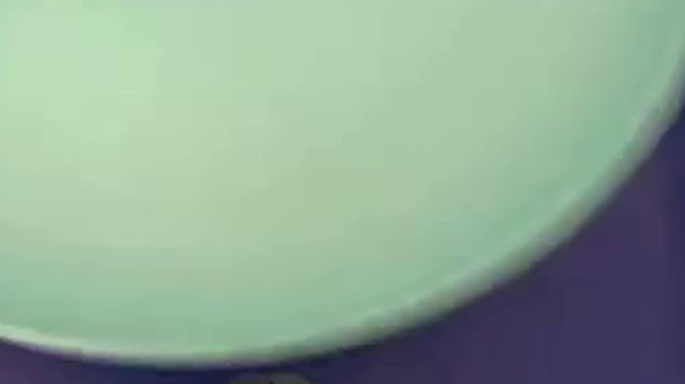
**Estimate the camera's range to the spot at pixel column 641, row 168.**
approx. 21 centimetres

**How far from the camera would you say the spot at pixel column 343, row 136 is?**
approx. 19 centimetres

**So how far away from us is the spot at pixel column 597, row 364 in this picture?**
approx. 19 centimetres

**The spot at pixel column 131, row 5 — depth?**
approx. 19 centimetres

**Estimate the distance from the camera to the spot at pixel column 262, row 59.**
approx. 19 centimetres

